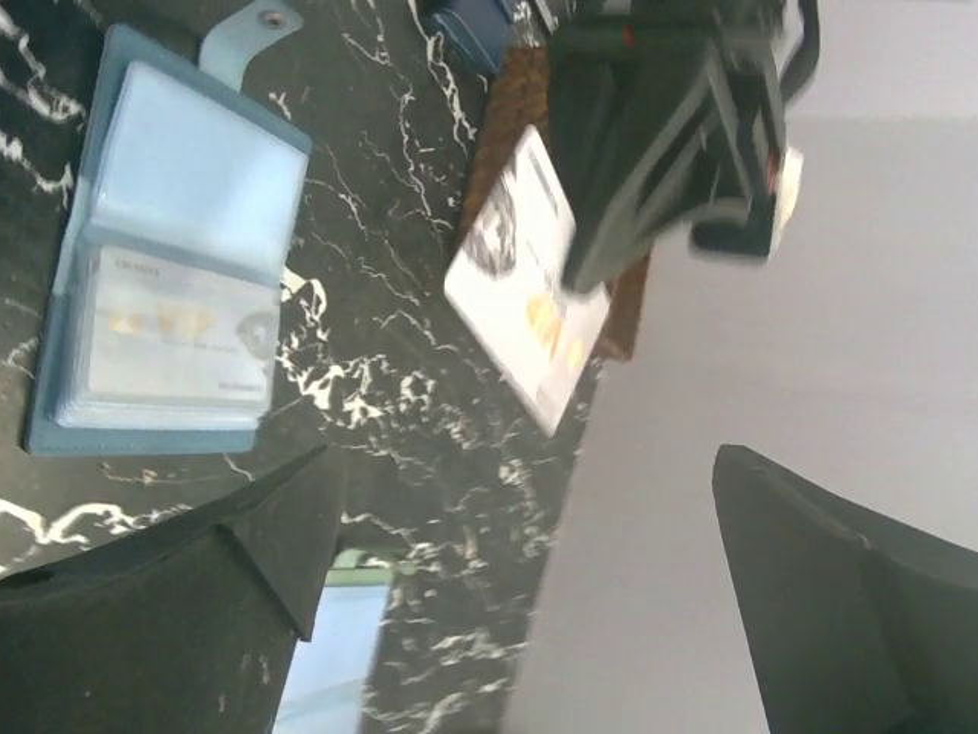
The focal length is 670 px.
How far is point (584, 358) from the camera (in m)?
0.23
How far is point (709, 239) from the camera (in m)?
0.33
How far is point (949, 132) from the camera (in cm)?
84.6
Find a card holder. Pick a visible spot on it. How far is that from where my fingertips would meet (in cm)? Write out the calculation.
Where the fingertips would meet: pixel (529, 459), depth ≈ 14.9 cm
Card holder: pixel (178, 233), depth ≈ 26.8 cm
Ahead = object depth − fingertip depth = 26.8 − 14.9 = 11.9 cm
Right of the fingertips ≈ -14.4 cm
Down from the fingertips ≈ -7.6 cm
Distance = √(ahead² + right² + down²) = √(11.9² + (-14.4)² + (-7.6)²) = 20.2 cm
